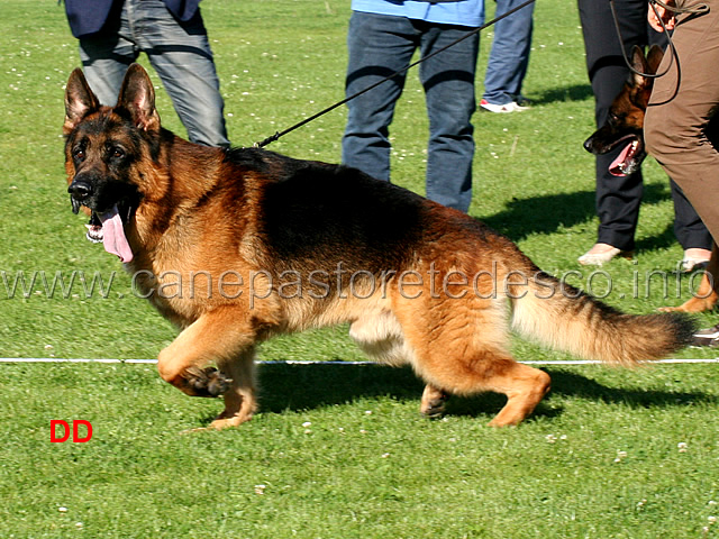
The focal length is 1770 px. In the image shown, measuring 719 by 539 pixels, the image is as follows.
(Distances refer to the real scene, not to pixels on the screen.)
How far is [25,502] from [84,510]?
0.86 feet

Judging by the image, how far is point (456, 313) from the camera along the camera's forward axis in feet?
27.7

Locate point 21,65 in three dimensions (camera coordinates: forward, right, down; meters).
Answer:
(26.41, -5.02, -3.03)

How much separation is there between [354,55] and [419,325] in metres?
4.33

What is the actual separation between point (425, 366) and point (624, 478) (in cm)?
136

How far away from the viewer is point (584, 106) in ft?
76.3

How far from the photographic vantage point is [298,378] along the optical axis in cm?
998

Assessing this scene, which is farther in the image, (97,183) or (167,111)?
(167,111)

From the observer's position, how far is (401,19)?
12156 mm

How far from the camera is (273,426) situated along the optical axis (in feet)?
28.7

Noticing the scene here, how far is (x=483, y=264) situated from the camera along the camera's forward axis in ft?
28.1

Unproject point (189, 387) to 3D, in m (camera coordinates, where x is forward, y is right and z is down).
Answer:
(8.36, -0.80, 0.56)

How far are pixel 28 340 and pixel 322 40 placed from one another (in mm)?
21086

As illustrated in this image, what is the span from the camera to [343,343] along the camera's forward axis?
11.0 m

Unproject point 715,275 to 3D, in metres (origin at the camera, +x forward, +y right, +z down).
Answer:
(11.30, 2.26, 0.04)

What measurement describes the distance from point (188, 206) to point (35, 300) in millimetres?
3587

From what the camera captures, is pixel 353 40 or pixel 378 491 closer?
pixel 378 491

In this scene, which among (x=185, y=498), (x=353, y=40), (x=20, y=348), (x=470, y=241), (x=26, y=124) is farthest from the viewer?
(x=26, y=124)

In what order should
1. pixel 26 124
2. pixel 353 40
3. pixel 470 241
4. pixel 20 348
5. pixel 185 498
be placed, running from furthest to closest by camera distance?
pixel 26 124 → pixel 353 40 → pixel 20 348 → pixel 470 241 → pixel 185 498

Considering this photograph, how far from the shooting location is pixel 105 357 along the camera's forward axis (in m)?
10.3

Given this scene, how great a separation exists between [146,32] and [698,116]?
4059 mm

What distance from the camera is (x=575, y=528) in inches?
271
